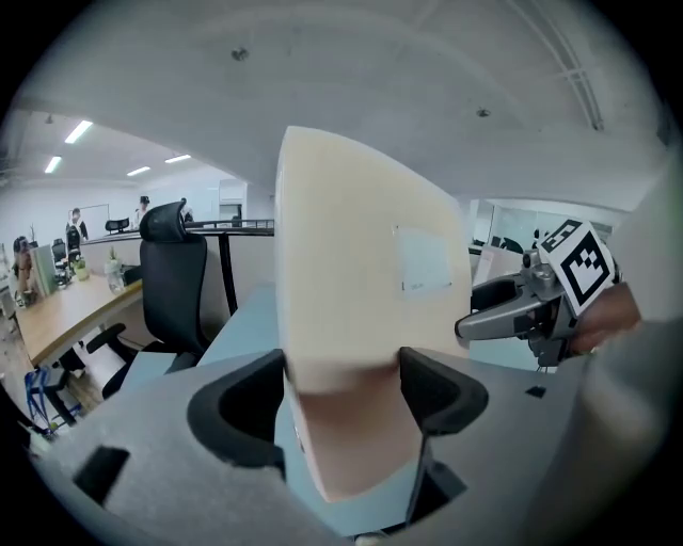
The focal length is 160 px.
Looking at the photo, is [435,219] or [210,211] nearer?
[435,219]

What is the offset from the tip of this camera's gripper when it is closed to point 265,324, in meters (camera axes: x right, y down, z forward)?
(-0.240, 0.120, 0.350)

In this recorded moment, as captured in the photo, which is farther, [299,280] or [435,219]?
[435,219]

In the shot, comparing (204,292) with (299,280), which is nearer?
(299,280)

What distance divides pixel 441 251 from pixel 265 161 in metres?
5.35

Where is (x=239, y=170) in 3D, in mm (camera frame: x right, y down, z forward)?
(-2476, -2460, 3216)

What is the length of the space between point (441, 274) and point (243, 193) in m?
5.83

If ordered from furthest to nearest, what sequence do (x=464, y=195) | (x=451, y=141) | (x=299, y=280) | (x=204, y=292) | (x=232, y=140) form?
(x=464, y=195) → (x=451, y=141) → (x=232, y=140) → (x=204, y=292) → (x=299, y=280)

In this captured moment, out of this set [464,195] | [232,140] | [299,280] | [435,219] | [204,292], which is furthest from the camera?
[464,195]

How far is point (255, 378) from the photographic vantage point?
0.07m

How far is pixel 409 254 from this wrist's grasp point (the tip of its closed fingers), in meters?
0.08

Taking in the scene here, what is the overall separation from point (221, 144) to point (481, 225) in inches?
269.55

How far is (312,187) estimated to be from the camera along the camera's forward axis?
9.7cm

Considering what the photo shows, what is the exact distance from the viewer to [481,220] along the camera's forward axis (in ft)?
12.56

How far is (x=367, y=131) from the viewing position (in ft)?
10.24

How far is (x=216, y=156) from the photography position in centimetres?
223.5

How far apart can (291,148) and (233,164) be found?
4319 millimetres

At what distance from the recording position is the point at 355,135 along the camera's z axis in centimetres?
333.3

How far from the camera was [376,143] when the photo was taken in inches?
140.59

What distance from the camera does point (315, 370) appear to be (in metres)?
0.09

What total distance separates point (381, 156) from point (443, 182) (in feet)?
17.19

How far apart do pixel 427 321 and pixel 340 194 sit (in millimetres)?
123

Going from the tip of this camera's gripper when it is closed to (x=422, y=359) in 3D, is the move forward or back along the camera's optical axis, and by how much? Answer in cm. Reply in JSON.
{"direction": "back", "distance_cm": 2.6}

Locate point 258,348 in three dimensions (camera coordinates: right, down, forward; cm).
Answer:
(-20.9, 20.4, 36.4)

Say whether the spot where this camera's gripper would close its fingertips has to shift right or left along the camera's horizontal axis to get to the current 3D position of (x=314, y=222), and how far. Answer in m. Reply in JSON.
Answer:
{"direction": "left", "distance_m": 0.024}

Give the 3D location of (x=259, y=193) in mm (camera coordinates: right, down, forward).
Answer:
(-2981, -2835, 5310)

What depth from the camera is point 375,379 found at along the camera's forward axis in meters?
0.10
